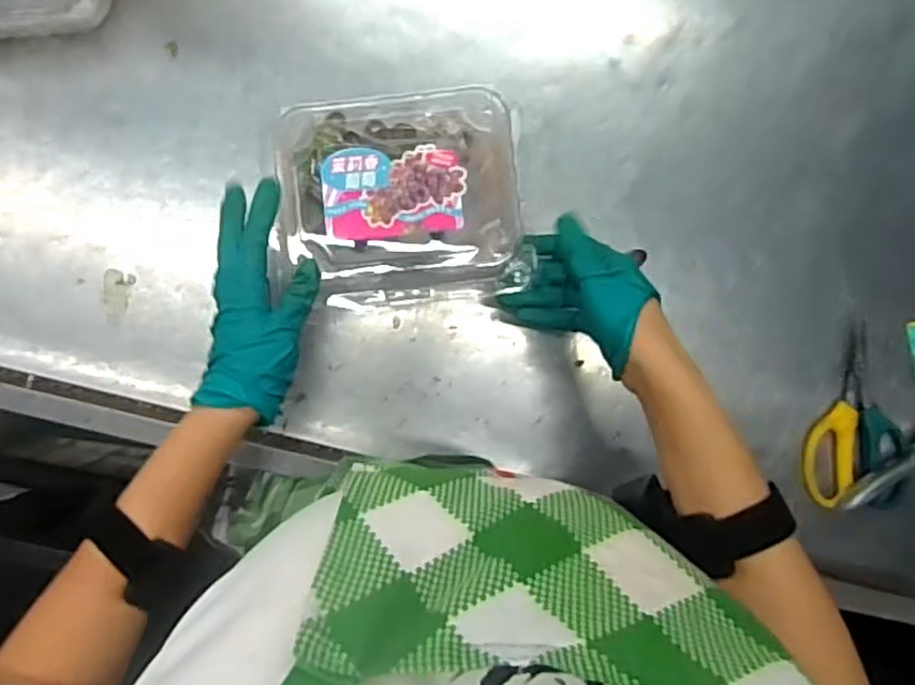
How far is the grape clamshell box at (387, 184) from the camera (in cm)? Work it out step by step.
Edges: (280, 200), (520, 200)
Actual size ~ 16.5 cm
Size in the image = 520 - 280 = 240 px
Focal length ~ 710 px
Distance = focal length * actual size / size in the image = 710 * 16.5 / 240 = 48.8 cm
